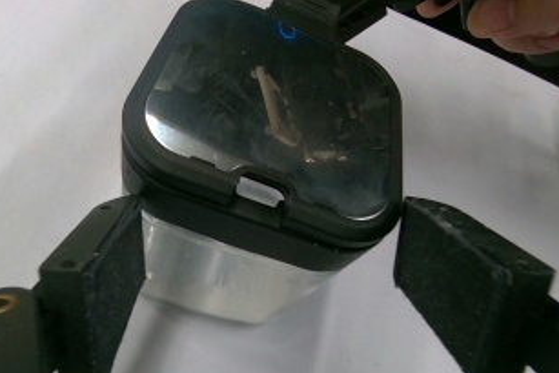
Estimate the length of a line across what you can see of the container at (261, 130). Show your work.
Real size ≈ 6.5 cm
Opposite edges: (122, 160), (399, 160)
Apparent size = 399 - 122 = 277 px
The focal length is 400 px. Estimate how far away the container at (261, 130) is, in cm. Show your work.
Distance from the camera = focal length · real size / apparent size = 400 · 6.5 / 277 = 9.4 cm
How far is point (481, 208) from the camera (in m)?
0.236
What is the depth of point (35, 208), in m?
0.166
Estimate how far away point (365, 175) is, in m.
0.099
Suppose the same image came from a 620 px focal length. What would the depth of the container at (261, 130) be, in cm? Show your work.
Distance from the camera = focal length · real size / apparent size = 620 · 6.5 / 277 = 14.5 cm
